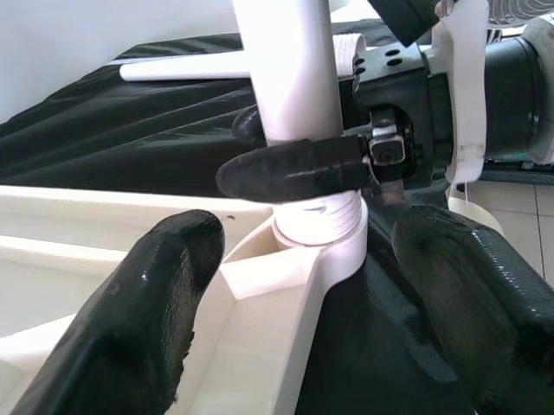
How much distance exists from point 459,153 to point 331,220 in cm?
6.8

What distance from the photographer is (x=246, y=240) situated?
20.6cm

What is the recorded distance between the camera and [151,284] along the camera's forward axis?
0.203ft

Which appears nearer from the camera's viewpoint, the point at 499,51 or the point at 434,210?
the point at 434,210

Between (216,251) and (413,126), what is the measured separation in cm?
8.5

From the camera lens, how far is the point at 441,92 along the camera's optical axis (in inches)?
4.85

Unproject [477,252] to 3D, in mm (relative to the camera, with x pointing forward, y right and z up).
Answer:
(67, 38, -9)

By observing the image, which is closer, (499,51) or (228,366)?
(499,51)

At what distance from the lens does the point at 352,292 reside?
211 millimetres

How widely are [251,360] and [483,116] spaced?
150mm

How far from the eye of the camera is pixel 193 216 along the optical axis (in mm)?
90

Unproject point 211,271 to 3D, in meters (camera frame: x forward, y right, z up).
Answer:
(0.094, -0.018, -0.017)

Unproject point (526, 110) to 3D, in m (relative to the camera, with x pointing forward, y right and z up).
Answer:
(0.125, 0.088, 0.035)

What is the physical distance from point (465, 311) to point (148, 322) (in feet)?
0.195

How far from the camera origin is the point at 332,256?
0.195 m

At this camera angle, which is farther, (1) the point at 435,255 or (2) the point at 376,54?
(2) the point at 376,54

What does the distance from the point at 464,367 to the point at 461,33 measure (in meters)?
0.098

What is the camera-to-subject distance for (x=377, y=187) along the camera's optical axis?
0.452ft

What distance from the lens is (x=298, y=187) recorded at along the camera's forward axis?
13.6 centimetres

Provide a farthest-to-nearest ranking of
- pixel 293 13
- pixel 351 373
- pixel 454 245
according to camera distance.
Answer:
pixel 351 373 > pixel 293 13 > pixel 454 245

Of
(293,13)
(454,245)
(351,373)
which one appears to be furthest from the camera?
(351,373)

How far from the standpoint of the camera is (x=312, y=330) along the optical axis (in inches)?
7.47

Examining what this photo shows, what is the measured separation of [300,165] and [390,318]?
0.113 meters
